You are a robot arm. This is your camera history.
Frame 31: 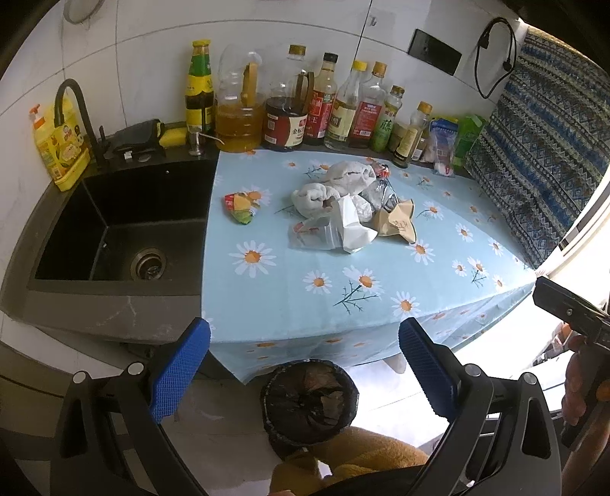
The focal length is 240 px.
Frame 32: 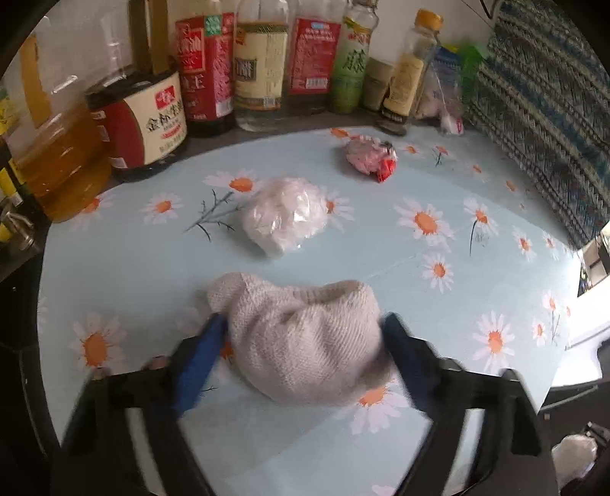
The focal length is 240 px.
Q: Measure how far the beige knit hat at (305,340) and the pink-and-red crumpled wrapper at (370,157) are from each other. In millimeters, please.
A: 177 millimetres
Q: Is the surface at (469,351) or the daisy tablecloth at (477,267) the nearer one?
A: the surface at (469,351)
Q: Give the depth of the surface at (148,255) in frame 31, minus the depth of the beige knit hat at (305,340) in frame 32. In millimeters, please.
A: 425 millimetres
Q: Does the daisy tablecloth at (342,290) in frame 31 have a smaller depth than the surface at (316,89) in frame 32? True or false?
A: false
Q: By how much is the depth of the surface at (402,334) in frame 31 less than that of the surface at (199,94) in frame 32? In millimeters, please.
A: 77 millimetres
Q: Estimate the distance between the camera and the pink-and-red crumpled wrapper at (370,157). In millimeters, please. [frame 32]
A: 199 millimetres
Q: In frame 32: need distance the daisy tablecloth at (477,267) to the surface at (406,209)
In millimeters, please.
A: 94 millimetres
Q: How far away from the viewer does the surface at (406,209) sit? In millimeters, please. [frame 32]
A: 211 millimetres
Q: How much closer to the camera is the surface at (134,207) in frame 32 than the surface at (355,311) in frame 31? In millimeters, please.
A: 145 millimetres
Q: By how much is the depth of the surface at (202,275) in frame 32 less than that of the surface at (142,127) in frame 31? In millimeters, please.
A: 271 millimetres
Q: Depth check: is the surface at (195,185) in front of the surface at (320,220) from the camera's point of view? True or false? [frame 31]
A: false
